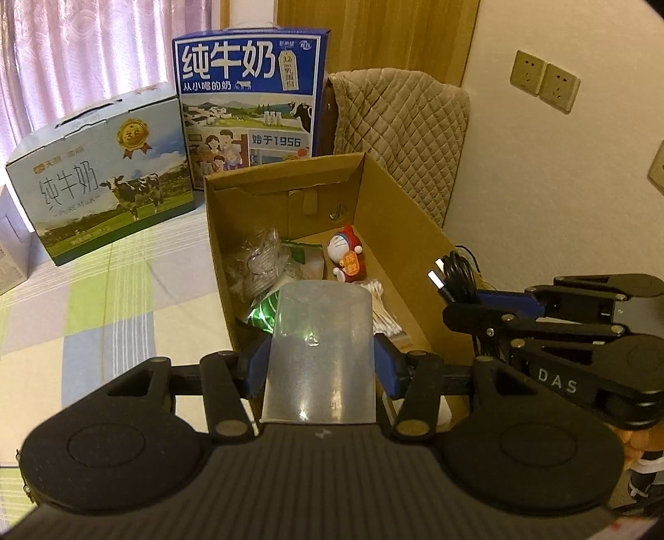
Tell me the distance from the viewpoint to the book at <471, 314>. No book in view, so I can't say.
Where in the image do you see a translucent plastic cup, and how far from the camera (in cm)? <322, 353>, 13.4cm
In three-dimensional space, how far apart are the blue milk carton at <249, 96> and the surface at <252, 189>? I'd say 15.4cm.
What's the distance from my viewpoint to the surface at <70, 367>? Somewhere near 28.0cm.
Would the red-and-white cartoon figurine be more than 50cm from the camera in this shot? no
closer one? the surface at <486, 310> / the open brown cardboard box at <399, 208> The surface at <486, 310> is closer.
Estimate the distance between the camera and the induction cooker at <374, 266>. No induction cooker in view, so I can't say.
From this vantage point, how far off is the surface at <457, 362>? Maybe 30.8cm.
